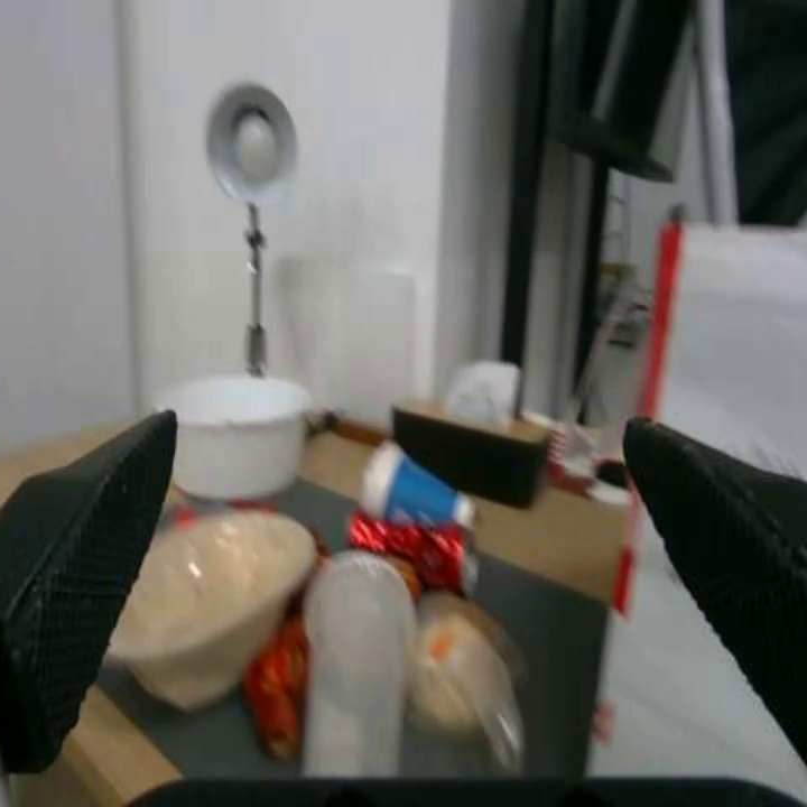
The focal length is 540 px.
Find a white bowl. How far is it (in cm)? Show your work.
Position in the image: (216, 581)
Opposite edges: (151, 692), (257, 512)
Size in pixels = sqrt((257 - 151)^2 + (692 - 512)^2) = 209 px
True size ≈ 18.3 cm
Distance from the camera = focal length * true size / size in pixels = 540 * 18.3 / 209 = 47.3 cm
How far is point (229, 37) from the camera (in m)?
1.12
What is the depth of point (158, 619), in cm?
46.9
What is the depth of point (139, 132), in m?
1.36
